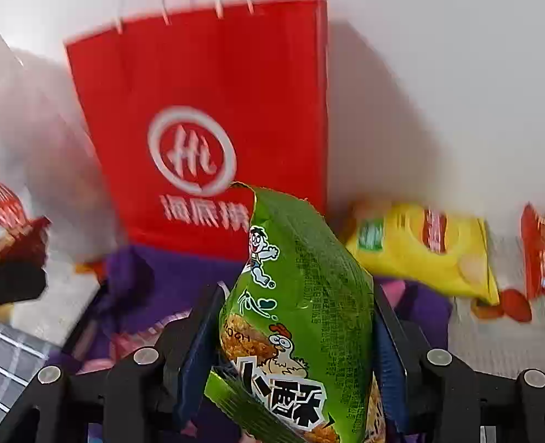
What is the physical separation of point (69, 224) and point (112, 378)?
35.3 centimetres

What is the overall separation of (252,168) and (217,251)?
0.12 meters

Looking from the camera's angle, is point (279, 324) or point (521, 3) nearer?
point (279, 324)

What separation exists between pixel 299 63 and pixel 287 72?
0.035ft

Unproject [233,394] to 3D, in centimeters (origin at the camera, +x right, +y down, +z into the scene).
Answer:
(-1.2, 4.9, 8.7)

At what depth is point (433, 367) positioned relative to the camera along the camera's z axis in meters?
0.07

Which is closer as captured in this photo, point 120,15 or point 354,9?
point 354,9

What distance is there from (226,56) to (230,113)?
0.05 meters

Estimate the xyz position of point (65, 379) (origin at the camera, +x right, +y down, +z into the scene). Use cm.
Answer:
(-5.1, 3.9, 6.5)

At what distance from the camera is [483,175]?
1.149 feet

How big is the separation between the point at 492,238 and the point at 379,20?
31.6 cm

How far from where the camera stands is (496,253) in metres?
0.37

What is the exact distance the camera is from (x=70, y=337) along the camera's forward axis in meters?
0.28

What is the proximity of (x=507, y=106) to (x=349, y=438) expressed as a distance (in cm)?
36.7

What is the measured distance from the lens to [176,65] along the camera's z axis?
22.8cm

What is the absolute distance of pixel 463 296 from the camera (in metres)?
0.31

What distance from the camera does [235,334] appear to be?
0.08 meters

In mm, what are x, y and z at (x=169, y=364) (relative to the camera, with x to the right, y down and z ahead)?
(-26, 35, 75)

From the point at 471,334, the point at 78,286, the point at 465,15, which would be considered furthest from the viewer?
the point at 78,286

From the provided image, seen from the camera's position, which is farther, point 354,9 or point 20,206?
point 20,206

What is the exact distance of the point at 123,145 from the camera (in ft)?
0.96

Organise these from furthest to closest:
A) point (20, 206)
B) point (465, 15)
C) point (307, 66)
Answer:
point (20, 206)
point (465, 15)
point (307, 66)

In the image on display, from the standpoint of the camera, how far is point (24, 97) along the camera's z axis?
0.28 metres
